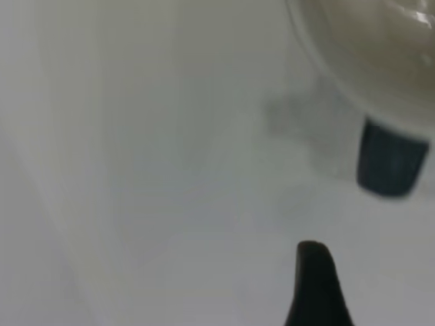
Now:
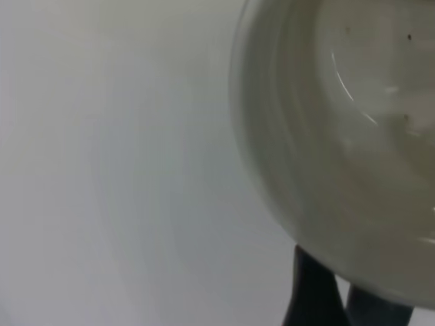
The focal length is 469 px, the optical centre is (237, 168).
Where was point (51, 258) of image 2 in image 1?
out of view
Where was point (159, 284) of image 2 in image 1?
out of view
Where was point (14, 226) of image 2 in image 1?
out of view
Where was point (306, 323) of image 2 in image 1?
on the gripper
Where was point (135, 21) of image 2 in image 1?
out of view
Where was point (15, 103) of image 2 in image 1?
out of view
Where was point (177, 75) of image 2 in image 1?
out of view
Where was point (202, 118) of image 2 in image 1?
out of view
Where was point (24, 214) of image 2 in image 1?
out of view
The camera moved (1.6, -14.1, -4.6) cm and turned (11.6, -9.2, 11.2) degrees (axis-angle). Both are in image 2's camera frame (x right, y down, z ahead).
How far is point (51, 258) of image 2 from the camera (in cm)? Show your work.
In image 1: out of view, so can't triangulate
Estimated depth ≈ 29.6 cm
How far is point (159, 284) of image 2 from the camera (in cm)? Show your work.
In image 1: out of view, so can't triangulate
Estimated depth ≈ 26.8 cm
